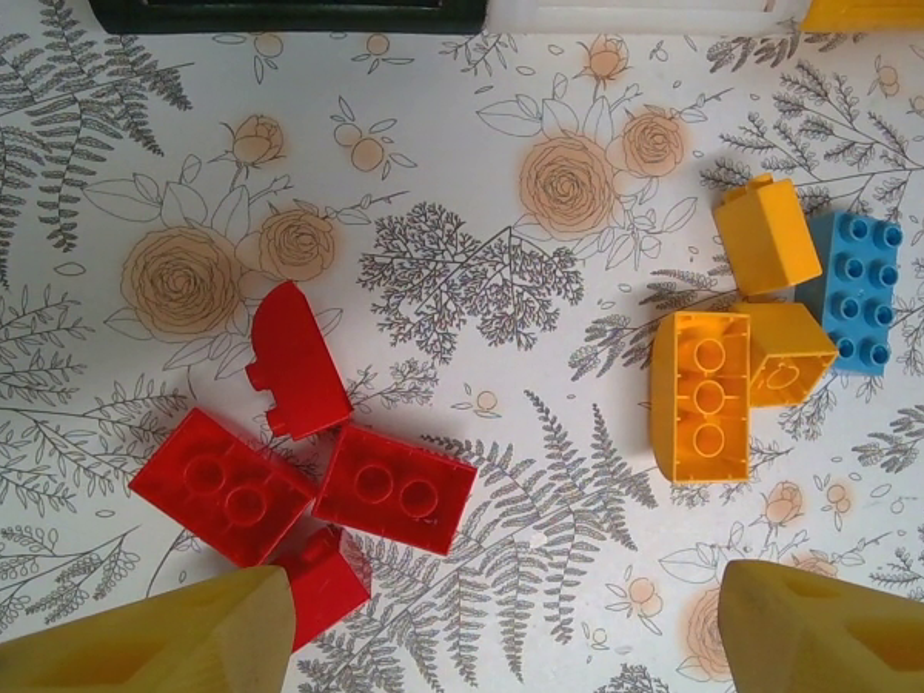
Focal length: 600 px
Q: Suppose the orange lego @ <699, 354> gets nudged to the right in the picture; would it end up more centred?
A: no
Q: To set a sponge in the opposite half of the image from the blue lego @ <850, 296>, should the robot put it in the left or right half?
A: left
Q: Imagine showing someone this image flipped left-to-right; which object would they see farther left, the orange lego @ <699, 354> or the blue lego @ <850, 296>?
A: the blue lego
